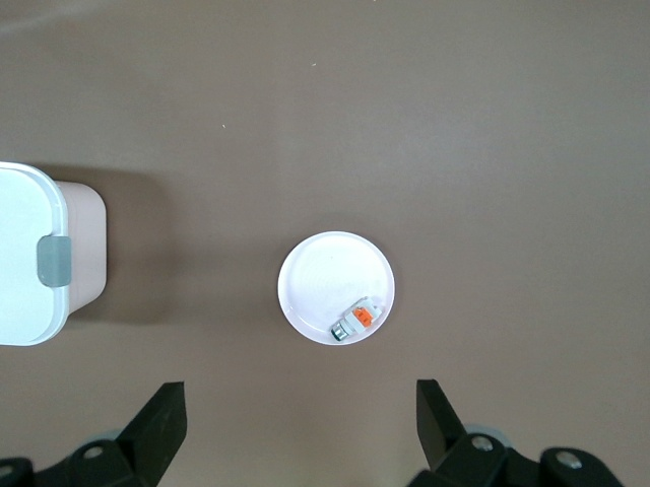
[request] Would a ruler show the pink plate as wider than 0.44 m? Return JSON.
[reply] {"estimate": false}
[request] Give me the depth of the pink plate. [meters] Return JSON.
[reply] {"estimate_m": 0.634}
